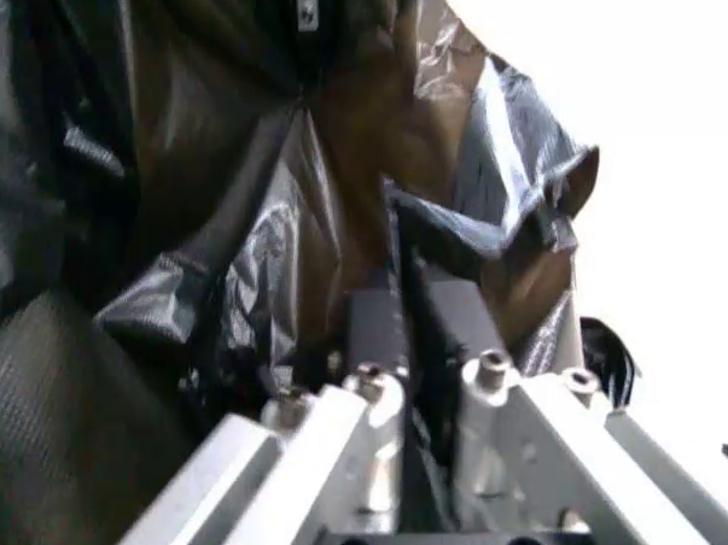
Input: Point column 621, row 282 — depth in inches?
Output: About 16.5 inches.
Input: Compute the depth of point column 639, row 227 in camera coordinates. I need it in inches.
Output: About 16.7 inches.
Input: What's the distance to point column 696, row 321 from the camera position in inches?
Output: About 14.9 inches.
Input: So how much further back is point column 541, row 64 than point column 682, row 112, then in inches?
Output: About 4.0 inches.
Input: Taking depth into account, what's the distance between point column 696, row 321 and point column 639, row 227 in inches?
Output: About 3.5 inches.
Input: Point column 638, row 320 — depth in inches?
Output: About 15.8 inches.
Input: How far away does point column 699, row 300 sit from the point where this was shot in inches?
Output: About 15.0 inches.
